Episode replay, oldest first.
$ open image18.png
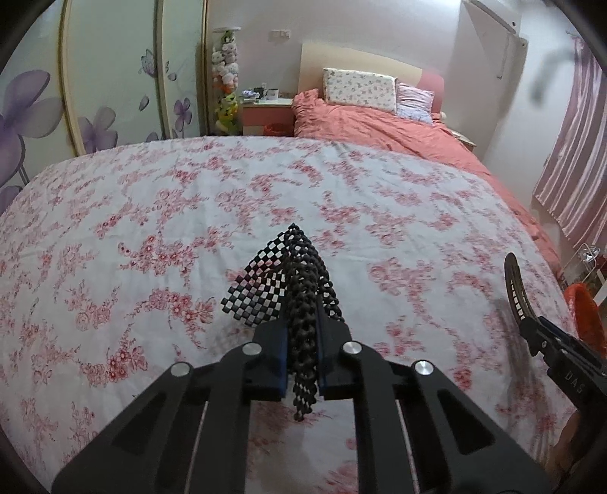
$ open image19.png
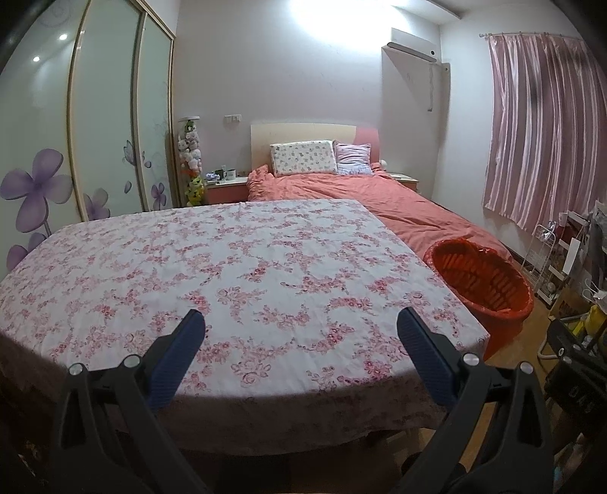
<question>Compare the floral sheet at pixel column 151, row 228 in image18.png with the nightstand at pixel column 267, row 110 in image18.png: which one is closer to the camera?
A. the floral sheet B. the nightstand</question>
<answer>A.</answer>
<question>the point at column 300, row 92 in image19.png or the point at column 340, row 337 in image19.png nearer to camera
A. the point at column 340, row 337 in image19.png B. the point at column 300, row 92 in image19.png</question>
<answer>A.</answer>
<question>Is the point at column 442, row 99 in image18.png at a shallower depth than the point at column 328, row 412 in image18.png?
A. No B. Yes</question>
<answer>A.</answer>
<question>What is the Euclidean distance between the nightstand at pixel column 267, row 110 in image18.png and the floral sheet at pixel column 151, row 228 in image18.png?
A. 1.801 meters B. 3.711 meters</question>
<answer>A.</answer>
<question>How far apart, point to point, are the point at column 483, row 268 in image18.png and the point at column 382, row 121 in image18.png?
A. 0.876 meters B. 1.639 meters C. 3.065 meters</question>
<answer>B.</answer>
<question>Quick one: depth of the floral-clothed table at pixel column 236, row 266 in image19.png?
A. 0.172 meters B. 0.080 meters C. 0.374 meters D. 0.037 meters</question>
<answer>C.</answer>
